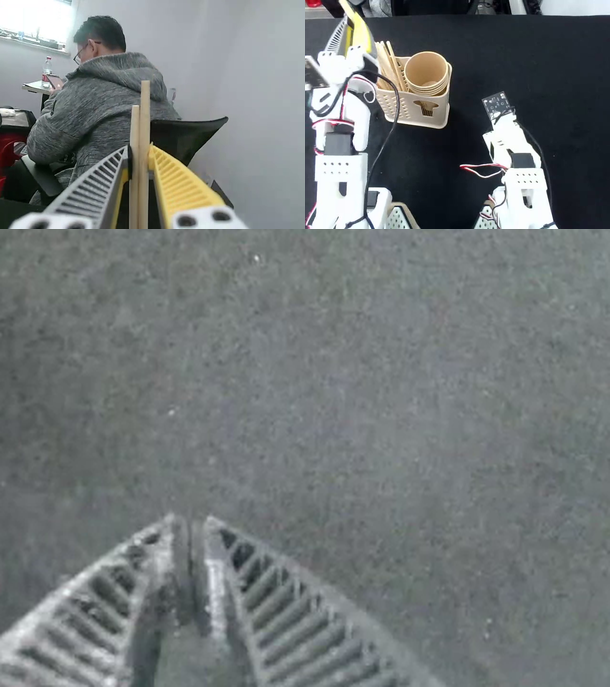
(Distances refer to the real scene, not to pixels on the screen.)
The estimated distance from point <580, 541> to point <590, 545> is 3 mm.
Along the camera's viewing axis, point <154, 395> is 164 mm out.
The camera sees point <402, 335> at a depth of 187 mm.
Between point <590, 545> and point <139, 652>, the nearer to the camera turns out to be point <139, 652>.
